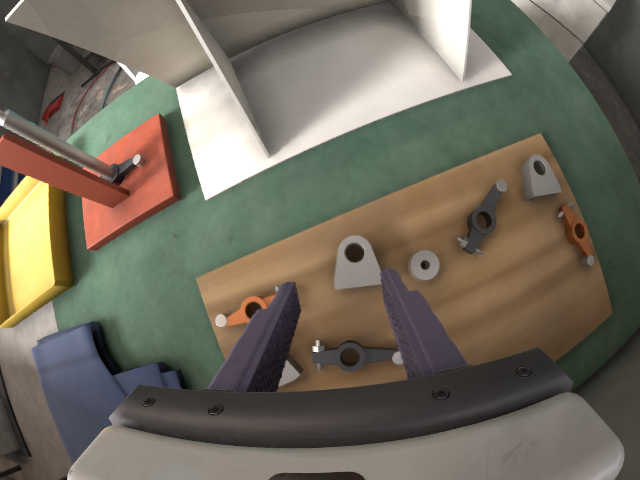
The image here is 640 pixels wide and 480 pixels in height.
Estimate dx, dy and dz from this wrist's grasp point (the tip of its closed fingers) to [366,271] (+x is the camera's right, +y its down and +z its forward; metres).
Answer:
(0.026, -0.009, 0.046)

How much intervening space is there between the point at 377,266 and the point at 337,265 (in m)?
0.035

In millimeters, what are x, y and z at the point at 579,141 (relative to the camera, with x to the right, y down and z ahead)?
(344, -130, 267)

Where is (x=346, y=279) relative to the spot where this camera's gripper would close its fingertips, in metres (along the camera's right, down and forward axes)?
(0.009, -0.002, 0.047)

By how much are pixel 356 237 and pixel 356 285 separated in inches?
1.65

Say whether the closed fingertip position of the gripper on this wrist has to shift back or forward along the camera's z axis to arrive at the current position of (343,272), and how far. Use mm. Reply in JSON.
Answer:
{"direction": "forward", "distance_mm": 48}

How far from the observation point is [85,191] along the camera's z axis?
250 mm

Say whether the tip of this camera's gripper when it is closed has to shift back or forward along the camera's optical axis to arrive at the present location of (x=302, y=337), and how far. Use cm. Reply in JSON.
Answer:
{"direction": "forward", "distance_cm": 6.1}

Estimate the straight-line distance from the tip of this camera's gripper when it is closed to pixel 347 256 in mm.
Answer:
72

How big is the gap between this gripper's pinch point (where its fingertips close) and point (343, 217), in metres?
0.095

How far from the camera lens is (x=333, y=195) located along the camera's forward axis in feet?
0.961

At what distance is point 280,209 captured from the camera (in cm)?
29.7

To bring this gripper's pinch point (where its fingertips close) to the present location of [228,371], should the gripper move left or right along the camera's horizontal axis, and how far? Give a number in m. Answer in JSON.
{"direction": "left", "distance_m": 0.049}

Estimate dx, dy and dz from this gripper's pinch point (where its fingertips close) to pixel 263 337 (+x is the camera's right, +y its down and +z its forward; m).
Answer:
(-0.040, 0.009, -0.076)

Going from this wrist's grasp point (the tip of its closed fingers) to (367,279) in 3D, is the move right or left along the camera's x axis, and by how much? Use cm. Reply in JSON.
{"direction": "right", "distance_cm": 2.7}

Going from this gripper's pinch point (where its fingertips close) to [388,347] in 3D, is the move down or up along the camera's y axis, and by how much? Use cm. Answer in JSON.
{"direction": "down", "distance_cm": 6.3}

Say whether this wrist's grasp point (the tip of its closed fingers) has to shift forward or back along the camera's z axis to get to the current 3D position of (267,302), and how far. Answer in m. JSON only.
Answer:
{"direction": "forward", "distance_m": 0.058}

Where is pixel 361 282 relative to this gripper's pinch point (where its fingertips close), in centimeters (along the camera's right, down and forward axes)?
(2.2, 0.0, 4.5)

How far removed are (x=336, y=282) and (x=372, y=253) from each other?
4.0 centimetres

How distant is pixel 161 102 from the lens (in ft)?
1.134
